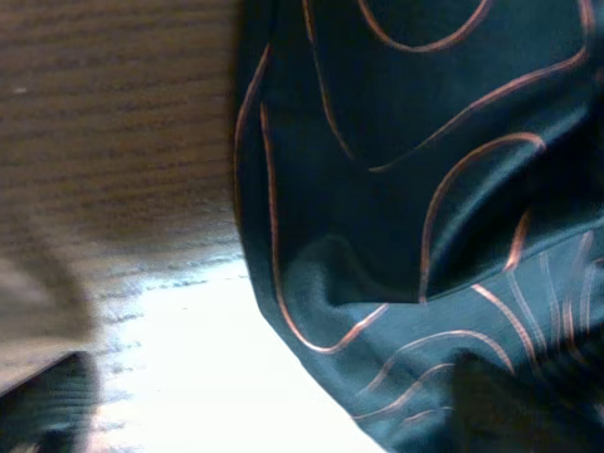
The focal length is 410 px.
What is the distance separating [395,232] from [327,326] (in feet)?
0.105

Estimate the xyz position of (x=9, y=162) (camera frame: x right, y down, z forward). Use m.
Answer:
(-0.064, -0.014, 0.084)

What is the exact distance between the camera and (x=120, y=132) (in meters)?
0.089

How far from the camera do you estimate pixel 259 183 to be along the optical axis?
9.8 cm

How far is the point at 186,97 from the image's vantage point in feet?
0.298

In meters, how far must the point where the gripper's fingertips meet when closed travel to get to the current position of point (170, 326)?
0.031

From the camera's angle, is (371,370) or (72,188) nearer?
(72,188)

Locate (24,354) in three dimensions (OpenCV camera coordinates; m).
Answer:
(-0.071, 0.033, 0.099)

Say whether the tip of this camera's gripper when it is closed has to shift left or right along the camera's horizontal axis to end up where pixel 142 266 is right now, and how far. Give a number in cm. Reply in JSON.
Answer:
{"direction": "left", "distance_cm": 3.2}

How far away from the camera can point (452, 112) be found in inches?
4.21

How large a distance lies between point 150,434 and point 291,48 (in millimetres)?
113

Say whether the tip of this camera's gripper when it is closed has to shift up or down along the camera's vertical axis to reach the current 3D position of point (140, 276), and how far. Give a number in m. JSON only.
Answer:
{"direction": "up", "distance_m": 0.021}

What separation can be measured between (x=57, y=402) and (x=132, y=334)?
0.031 metres

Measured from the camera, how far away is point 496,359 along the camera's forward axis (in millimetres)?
143

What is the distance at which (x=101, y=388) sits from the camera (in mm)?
108

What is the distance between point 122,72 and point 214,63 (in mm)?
20

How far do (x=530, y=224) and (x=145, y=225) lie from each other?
0.320 ft

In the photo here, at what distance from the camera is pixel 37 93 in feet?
0.268

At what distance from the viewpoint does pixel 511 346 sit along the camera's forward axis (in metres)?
0.143

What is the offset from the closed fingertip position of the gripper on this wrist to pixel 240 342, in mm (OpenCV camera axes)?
(-9, -1, 21)

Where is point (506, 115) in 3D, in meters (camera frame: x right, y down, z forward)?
(0.053, -0.029, 0.110)

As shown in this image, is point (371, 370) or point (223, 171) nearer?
point (223, 171)

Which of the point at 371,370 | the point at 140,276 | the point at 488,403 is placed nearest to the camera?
the point at 488,403

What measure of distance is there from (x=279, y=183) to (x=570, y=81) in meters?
0.082

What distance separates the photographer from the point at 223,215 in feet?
0.336

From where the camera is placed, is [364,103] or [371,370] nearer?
[364,103]

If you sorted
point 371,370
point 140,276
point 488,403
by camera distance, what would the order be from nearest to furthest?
point 488,403, point 140,276, point 371,370
